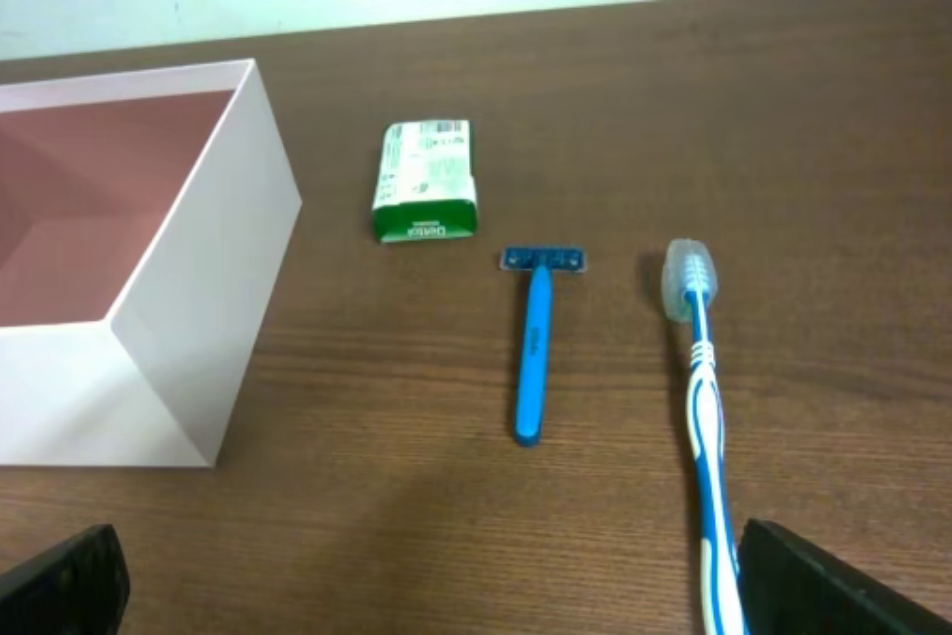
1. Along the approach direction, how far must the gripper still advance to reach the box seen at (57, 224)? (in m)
Roughly 0.329 m
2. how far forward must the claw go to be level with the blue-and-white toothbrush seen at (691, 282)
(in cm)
Roughly 18.3 cm
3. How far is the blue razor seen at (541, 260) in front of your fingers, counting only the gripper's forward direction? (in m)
Roughly 0.227 m
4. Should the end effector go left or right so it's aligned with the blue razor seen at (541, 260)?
Right
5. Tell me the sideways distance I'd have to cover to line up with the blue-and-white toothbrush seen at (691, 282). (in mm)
Right: 120 mm
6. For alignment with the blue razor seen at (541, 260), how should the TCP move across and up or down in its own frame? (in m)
Right: 0.062 m, then down: 0.023 m
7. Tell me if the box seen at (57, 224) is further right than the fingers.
No
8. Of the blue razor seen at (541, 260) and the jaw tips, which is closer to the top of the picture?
The blue razor seen at (541, 260)
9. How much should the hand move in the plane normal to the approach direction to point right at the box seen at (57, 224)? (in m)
Left: 0.245 m, then down: 0.030 m
